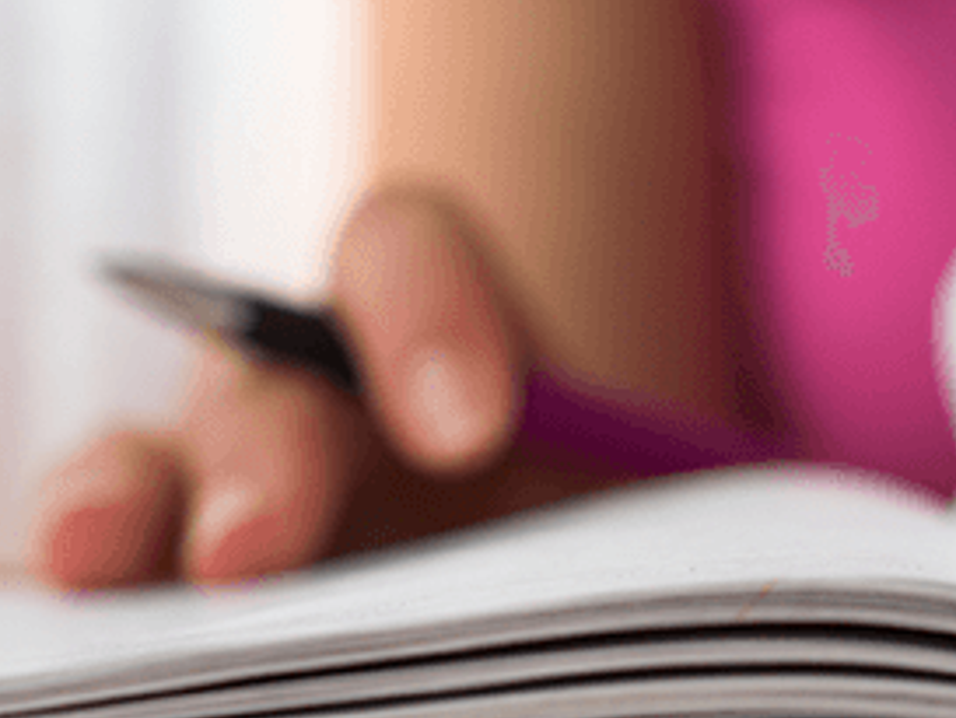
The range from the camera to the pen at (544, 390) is 30 cm.
